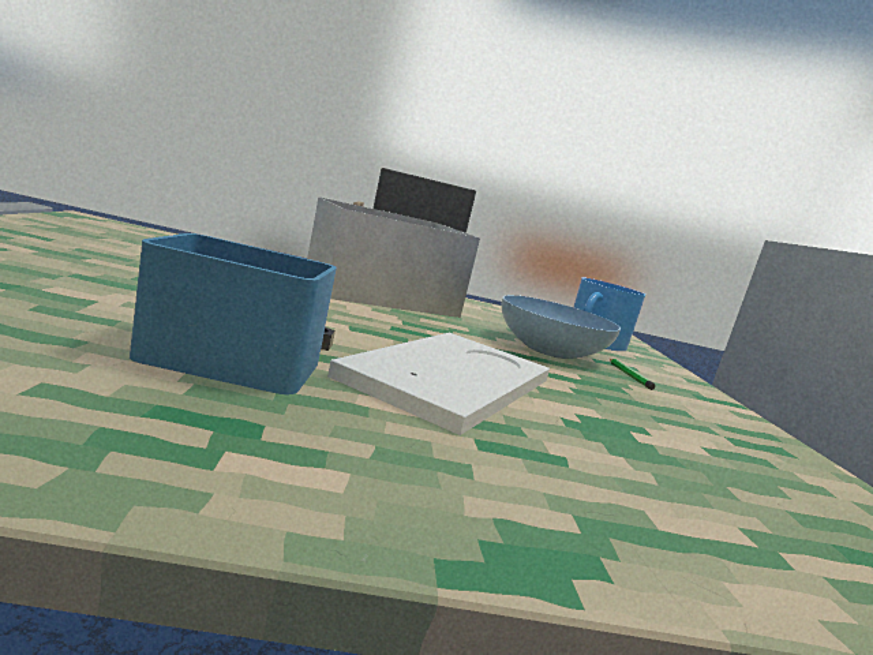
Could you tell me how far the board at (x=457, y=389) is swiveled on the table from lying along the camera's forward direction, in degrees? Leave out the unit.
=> 25
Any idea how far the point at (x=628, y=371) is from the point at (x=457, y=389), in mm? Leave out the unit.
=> 294
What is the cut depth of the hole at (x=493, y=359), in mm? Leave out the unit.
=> 3
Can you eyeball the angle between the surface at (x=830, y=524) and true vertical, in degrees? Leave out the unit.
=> 90
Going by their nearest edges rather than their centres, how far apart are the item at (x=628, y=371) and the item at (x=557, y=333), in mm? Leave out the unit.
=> 22
